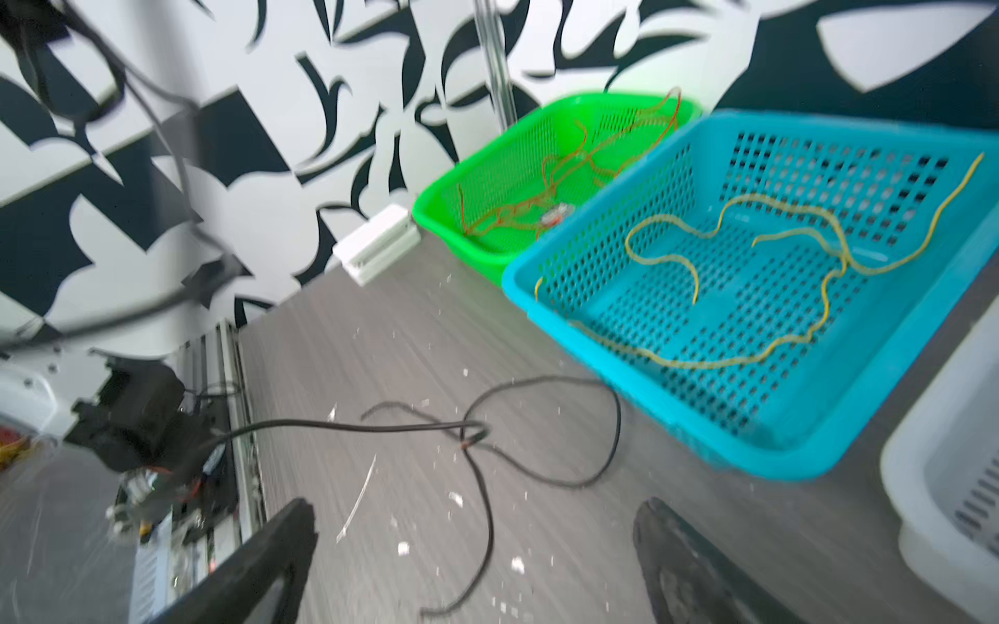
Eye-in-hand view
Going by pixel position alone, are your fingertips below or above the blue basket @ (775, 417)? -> Below.
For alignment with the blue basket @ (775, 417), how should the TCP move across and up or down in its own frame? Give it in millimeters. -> 236 mm to the right, 107 mm down.
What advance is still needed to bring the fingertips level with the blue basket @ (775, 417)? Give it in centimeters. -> 15.7 cm.
